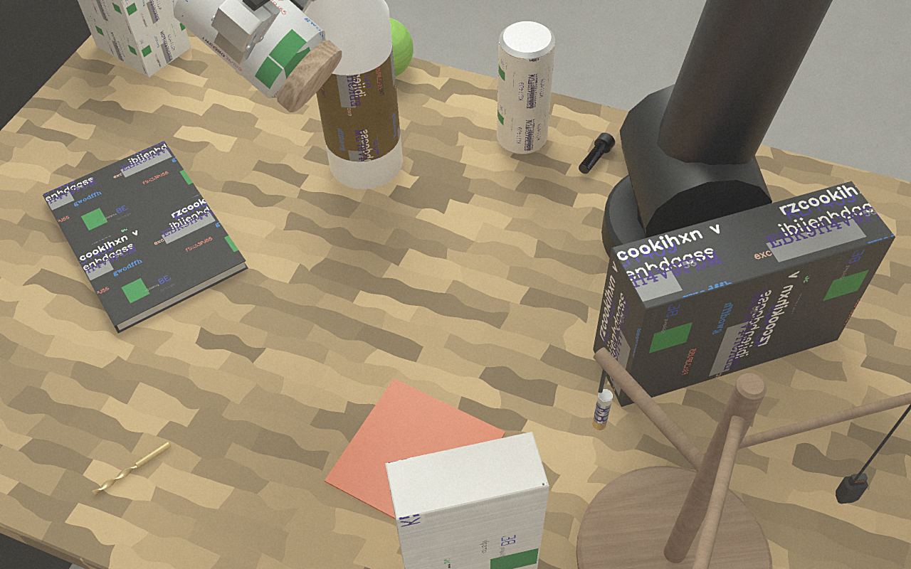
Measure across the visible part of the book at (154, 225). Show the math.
Actual size ≈ 13.1 cm
Edge pixels: (81, 266), (203, 199)
Size in the image = √((203 − 81)² + (266 − 199)²) = 139 px
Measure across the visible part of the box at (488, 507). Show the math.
Actual size ≈ 9.4 cm
Edge pixels: (397, 525), (546, 497)
Size in the image = √((546 − 397)² + (525 − 497)²) = 152 px
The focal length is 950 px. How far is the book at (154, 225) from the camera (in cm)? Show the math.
Distance = focal length × actual size ÷ size in the image = 950 × 13.1 ÷ 139 = 89.5 cm
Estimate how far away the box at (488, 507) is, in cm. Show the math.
Distance = focal length × actual size ÷ size in the image = 950 × 9.4 ÷ 152 = 58.8 cm
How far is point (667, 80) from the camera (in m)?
2.287
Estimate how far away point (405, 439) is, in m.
0.789
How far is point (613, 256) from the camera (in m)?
0.722
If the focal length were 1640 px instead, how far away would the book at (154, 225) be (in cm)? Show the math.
Distance = focal length × actual size ÷ size in the image = 1640 × 13.1 ÷ 139 = 154.6 cm
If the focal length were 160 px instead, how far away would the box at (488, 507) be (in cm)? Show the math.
Distance = focal length × actual size ÷ size in the image = 160 × 9.4 ÷ 152 = 9.9 cm
